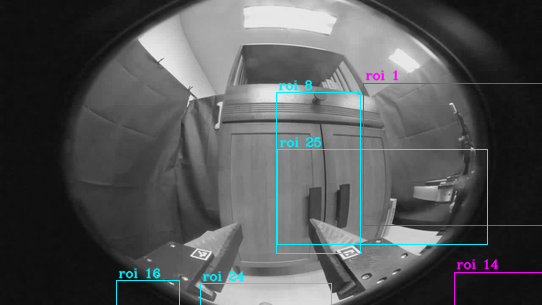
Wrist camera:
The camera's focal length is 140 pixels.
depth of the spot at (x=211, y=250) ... 6.8 cm
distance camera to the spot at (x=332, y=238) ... 7.8 cm
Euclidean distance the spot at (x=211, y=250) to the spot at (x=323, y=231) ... 9.4 cm
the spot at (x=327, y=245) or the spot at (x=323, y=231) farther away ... the spot at (x=323, y=231)
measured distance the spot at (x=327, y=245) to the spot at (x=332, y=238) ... 1.0 cm
